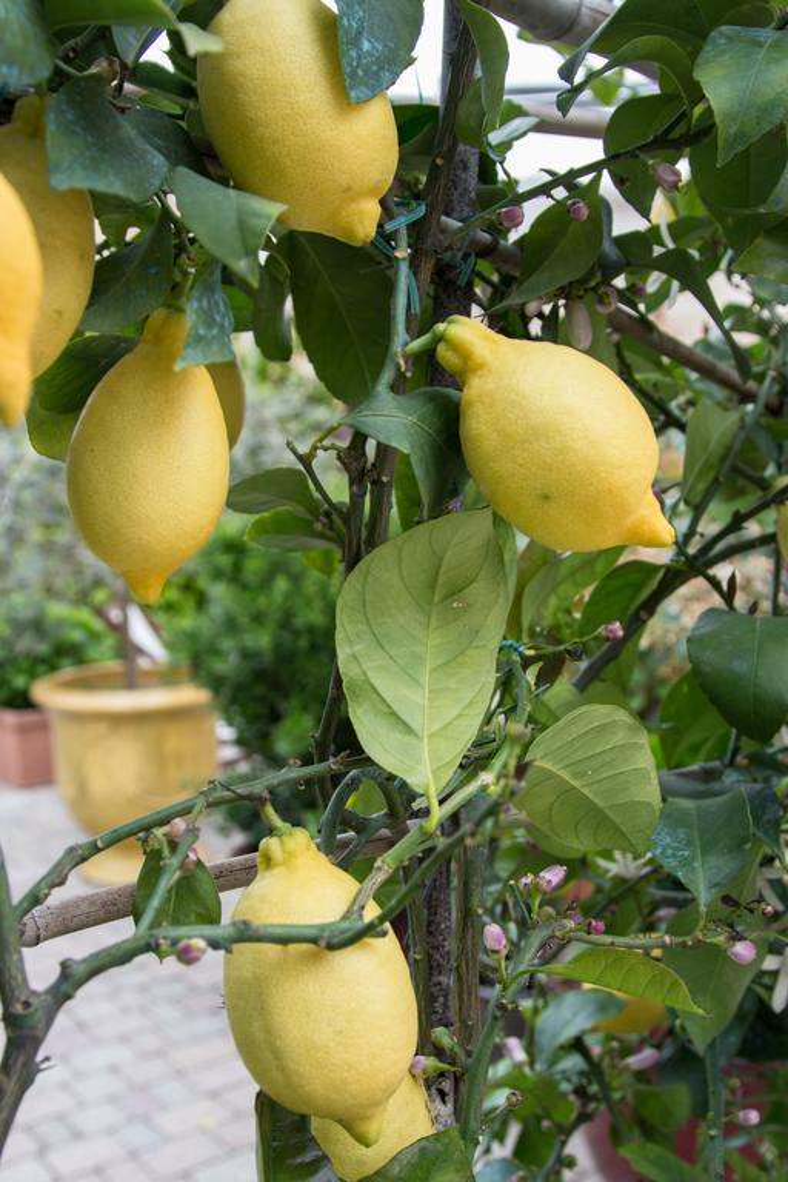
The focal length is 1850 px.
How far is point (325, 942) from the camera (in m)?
0.595
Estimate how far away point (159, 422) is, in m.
0.608
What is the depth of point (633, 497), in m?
0.618
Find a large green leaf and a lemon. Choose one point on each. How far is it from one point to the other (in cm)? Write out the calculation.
Large green leaf: at (424, 645), depth ~ 62.9 cm
Lemon: at (317, 996), depth ~ 59.8 cm
Gap across the image ~ 11.8 cm
Depth gap = 62.9 - 59.8 = 3.1 cm
Total distance = sqrt(gap across the image**2 + depth gap**2) = sqrt(11.8**2 + 3.1**2) = 12.2 cm
